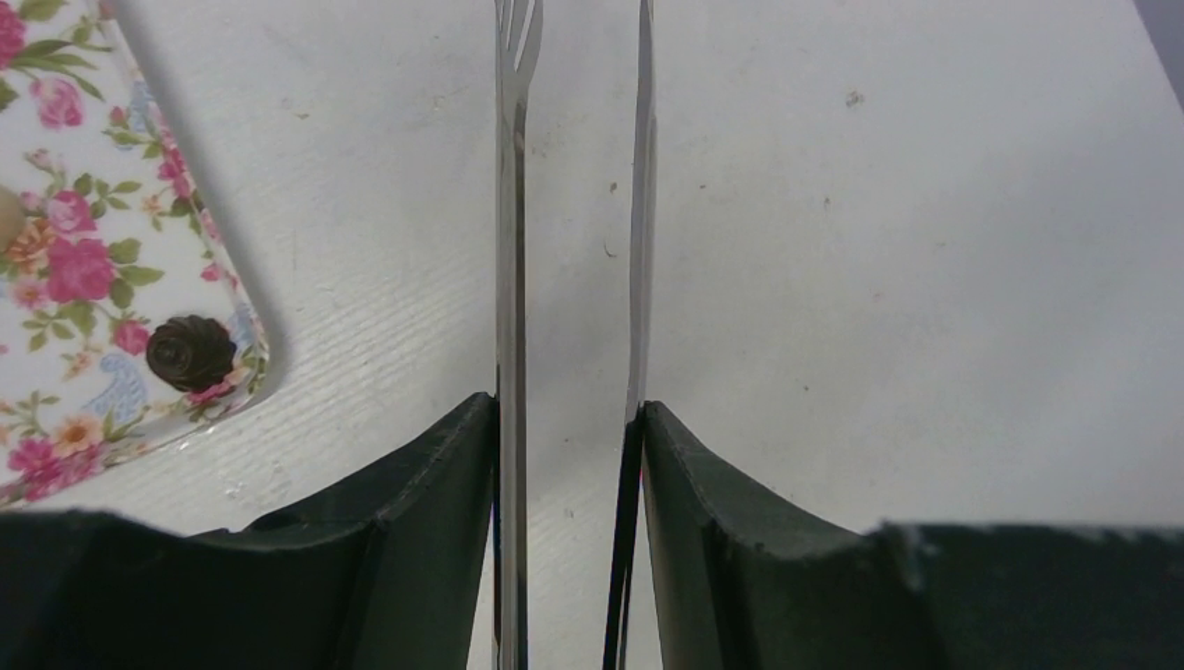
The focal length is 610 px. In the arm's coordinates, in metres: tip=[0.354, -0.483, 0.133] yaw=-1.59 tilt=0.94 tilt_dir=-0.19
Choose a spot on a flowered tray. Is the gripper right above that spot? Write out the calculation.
Flowered tray: pixel (112, 264)
Spot straight below the gripper: (520, 391)
Offset right in the picture ≈ -0.156 m
Offset up in the picture ≈ 0.049 m
Picture right, in the arm's axes = (cos(yaw), sin(yaw)) = (cos(-1.59), sin(-1.59)) = (-0.019, -1.000)
Picture up, in the arm's axes = (-sin(yaw), cos(yaw)) = (1.000, -0.019)
Move = offset right × picture right + offset up × picture up = -0.156 × (-0.019, -1.000) + 0.049 × (1.000, -0.019) = (0.052, 0.155) m
Goal = tip + move = (0.354, -0.483) + (0.052, 0.155) = (0.406, -0.328) m
Distance to move = √(0.052² + 0.155²) = 0.163 m
Lined up (within 0.02 m)? 0.163 ≥ 0.02, so no
